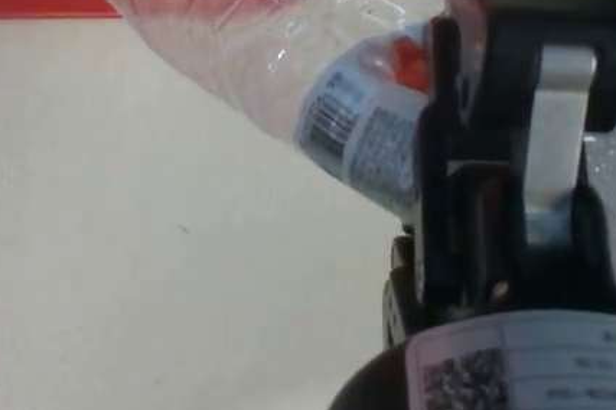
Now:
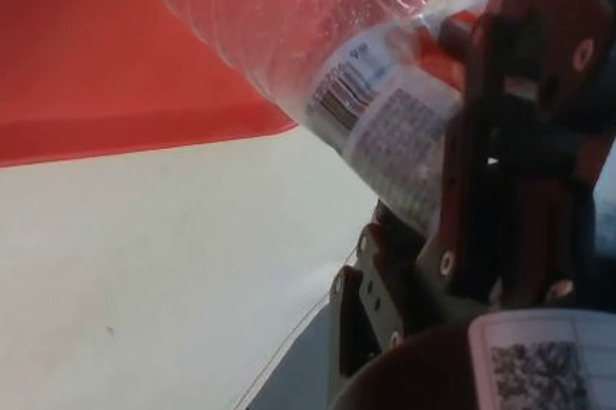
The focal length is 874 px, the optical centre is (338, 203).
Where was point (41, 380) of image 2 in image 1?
[129, 274]
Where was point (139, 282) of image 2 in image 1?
[197, 182]
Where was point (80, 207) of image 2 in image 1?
[90, 89]
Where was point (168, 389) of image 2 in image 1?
[293, 317]
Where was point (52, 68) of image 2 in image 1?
out of view
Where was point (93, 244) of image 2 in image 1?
[123, 131]
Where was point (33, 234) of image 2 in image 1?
[53, 112]
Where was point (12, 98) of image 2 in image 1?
out of view
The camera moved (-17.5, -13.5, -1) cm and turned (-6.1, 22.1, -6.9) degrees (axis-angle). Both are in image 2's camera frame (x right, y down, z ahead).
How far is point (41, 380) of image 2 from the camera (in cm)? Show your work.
Match in image 1: (129, 274)
Lens distortion: small
Corrected for the turn = (129, 274) rotated by (6.1, -22.1, 6.9) degrees = (-288, 131)
Disparity in x = -288 - 41 = -329 px
Pixels from centre = -288 - 338 = -626 px
Depth = (focal length × move right - pixels from centre × move ahead) / disparity = (874 × (-17.5) - (-626) × (-1)) / (-329) = (-15295 - 626) / (-329) = -15921 / (-329) = 48.4 cm
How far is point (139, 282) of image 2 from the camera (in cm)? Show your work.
Match in image 1: (197, 182)
Lens distortion: small
Corrected for the turn = (197, 182) rotated by (6.1, -22.1, 6.9) degrees = (-185, 34)
Disparity in x = -185 - 139 = -324 px
Pixels from centre = -185 - 338 = -523 px
Depth = (focal length × move right - pixels from centre × move ahead) / disparity = (874 × (-17.5) - (-523) × (-1)) / (-324) = (-15295 - 523) / (-324) = -15818 / (-324) = 48.8 cm
